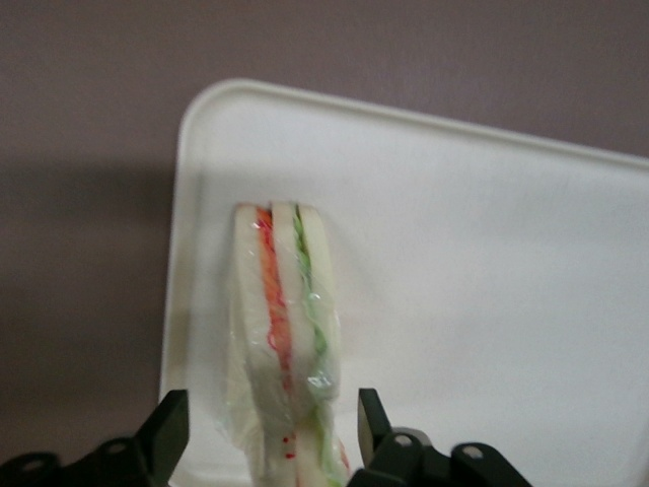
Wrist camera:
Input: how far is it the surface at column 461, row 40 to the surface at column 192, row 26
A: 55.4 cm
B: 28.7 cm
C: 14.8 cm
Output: C
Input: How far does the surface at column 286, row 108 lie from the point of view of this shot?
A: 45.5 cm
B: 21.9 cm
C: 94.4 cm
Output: B
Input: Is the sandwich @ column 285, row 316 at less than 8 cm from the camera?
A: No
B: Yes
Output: A
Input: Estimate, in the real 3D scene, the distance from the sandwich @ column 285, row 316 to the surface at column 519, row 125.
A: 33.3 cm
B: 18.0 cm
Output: B
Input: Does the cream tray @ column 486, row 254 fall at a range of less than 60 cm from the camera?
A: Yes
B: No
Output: A
